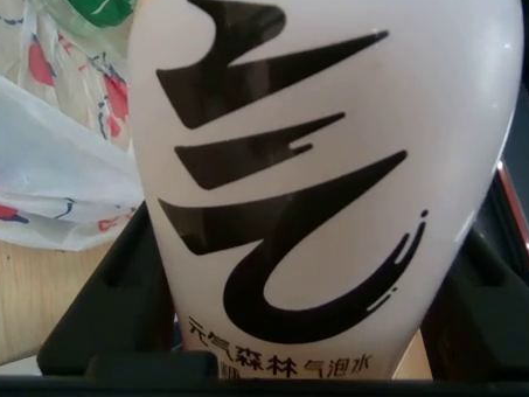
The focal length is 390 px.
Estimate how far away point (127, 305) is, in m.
0.075
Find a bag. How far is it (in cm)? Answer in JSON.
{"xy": [8, 169], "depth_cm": 14.7}
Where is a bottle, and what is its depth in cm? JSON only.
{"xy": [325, 85], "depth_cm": 5.3}
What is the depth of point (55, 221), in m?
0.168
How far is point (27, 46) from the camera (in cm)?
21.5
